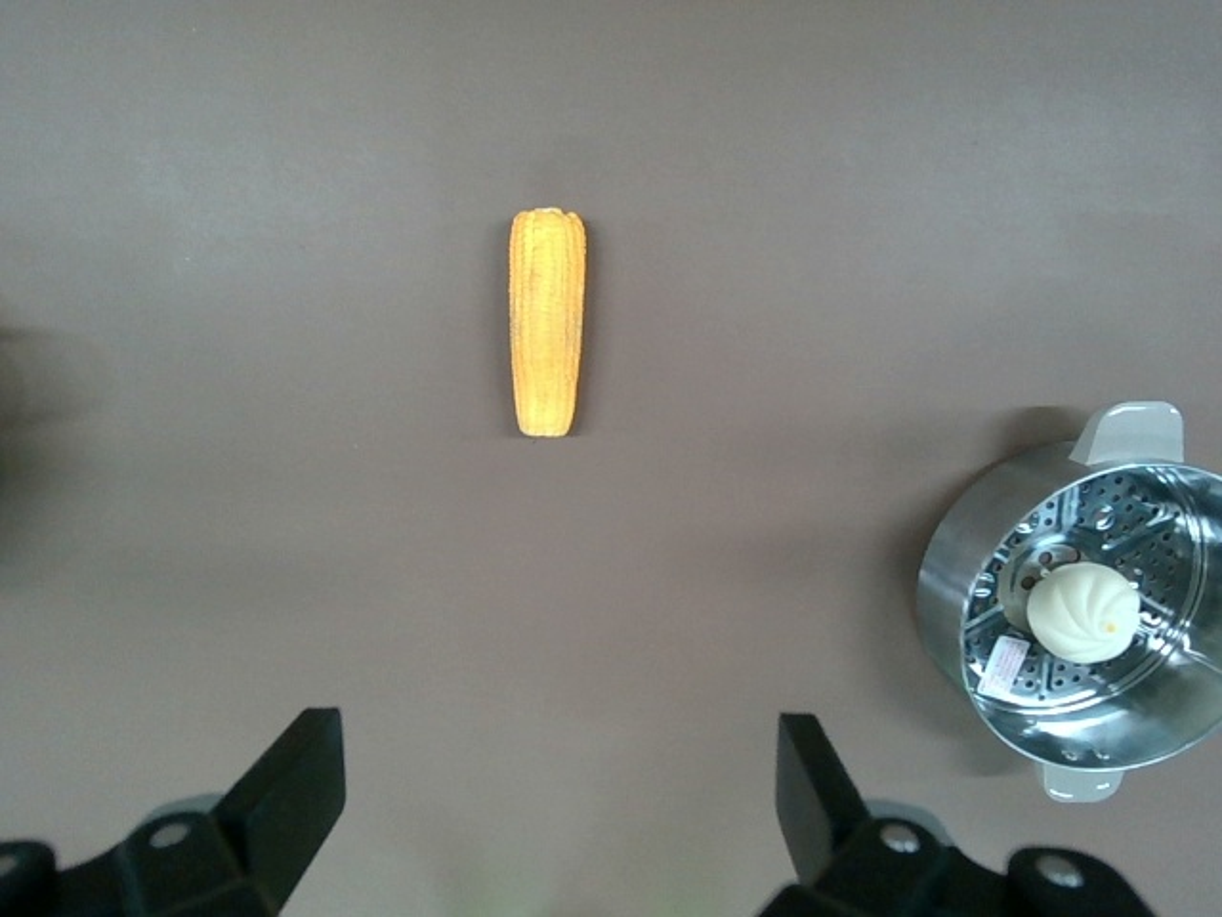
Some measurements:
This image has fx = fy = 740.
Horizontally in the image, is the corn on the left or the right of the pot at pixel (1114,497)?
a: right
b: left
b
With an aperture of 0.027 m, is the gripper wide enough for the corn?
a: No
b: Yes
a
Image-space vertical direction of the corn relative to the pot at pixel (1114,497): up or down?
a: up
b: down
a
